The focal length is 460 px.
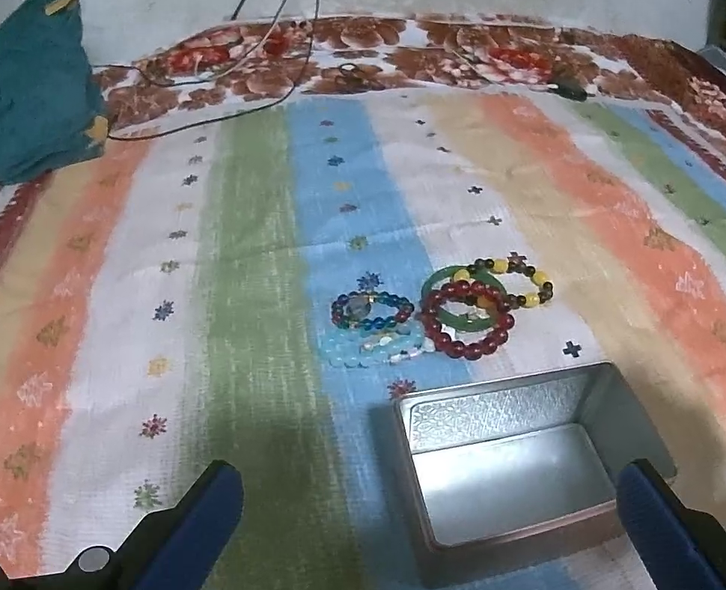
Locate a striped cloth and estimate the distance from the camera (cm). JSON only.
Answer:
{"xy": [273, 293], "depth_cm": 40.0}

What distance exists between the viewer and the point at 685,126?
77.2cm

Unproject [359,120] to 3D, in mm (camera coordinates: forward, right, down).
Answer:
(662, -11, -263)

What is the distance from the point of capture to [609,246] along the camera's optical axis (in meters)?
0.44

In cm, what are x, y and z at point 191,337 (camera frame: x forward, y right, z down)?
(36.2, -14.2, 3.2)

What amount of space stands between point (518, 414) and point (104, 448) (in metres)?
0.29

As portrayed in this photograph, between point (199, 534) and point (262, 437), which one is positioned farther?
point (262, 437)

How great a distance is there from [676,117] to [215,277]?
98.4cm

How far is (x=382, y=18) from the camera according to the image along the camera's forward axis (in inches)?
35.87

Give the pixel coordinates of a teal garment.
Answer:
(11, 106)

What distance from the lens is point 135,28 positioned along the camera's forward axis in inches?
33.20

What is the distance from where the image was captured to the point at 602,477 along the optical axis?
0.840ft

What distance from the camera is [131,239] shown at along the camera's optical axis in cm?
46.7

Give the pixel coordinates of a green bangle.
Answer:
(450, 317)

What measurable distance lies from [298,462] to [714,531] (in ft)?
0.82

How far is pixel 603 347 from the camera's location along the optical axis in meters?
0.34

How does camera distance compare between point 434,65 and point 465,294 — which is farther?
point 434,65

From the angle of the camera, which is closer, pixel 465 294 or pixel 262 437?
pixel 262 437

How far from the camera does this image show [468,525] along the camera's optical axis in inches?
9.59

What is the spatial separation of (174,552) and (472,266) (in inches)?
14.74
